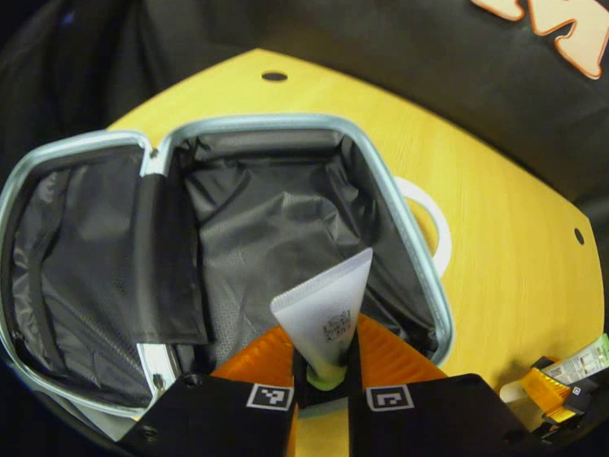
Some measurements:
Judging by depth only, is pixel (x=225, y=124) nearer to the viewer than pixel (x=534, y=196)? Answer yes or no.
Answer: yes
depth from camera for pixel (x=471, y=315)
Answer: 10.5 inches
how far apart pixel (x=397, y=341) and pixel (x=258, y=303)
Answer: 6.2 inches
Give me the range from the camera to pixel (x=117, y=190).
Answer: 9.6 inches
Pixel (x=130, y=190) is how far from the camera?
Answer: 9.7 inches
Along the viewing direction, how far away is pixel (x=397, y=341)?
Answer: 4.2 inches
